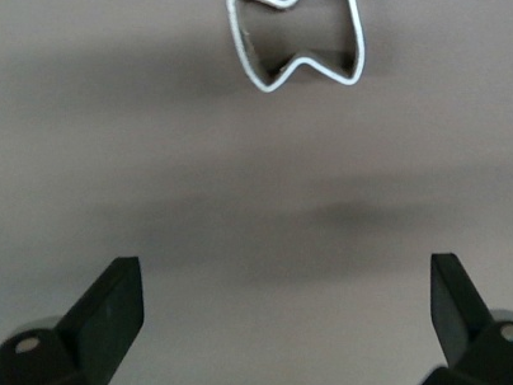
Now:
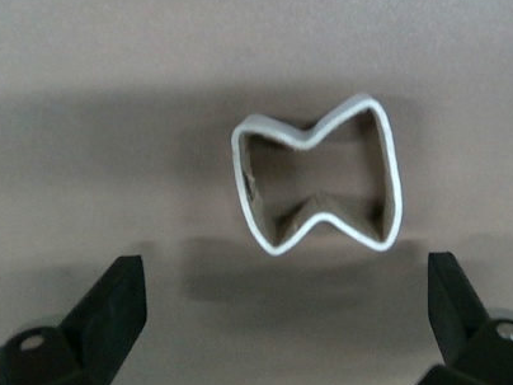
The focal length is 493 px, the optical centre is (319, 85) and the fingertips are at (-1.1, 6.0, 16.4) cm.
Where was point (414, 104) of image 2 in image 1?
out of view
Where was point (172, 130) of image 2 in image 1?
[182, 5]
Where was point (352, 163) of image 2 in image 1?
[327, 24]
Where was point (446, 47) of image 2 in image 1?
out of view
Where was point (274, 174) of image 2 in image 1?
[265, 35]
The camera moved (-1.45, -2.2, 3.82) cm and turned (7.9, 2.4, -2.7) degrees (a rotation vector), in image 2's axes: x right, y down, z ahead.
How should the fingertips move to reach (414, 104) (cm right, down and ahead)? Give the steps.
Match in image 1: out of view, so can't triangulate
Depth by eye: about 15.3 cm
Right of the camera = (x - centre x) * depth / focal length = (414 - 319) * 15.3 / 493 = 2.9 cm
Down from the camera = (y - centre y) * depth / focal length = (104 - 85) * 15.3 / 493 = 0.6 cm
From the fingertips = (right, down, depth) - fingertips = (2.9, 0.6, 15.3) - (-1.1, 6.0, 16.4) = (4.0, -5.4, -1.1) cm
Is that point where the fingertips would close? no
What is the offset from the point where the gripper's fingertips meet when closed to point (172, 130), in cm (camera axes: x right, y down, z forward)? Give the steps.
Match in image 1: (182, 5)
Lens distortion: small
With the camera's turn undone = (182, 5) rotated by (-7.9, -2.4, 2.7) degrees = (164, 66)
Disparity in y = 66 - 130 = -64 px
Pixels from centre = 66 - 85 = -19 px
Depth = (focal length * move down - pixels from centre * move ahead) / disparity = (493 * (-2.2) - (-19) * 3.82) / (-64) = (-1084.6 - (-72.58)) / (-64) = -1012.02 / (-64) = 15.8 cm
Right of the camera = (x - centre x) * depth / focal length = (172 - 319) * 15.8 / 493 = -4.7 cm
Down from the camera = (y - centre y) * depth / focal length = (130 - 85) * 15.8 / 493 = 1.4 cm
From the fingertips = (right, down, depth) - fingertips = (-4.7, 1.4, 15.8) - (-1.1, 6.0, 16.4) = (-3.6, -4.6, -0.6) cm
Is that point where the fingertips would close? no
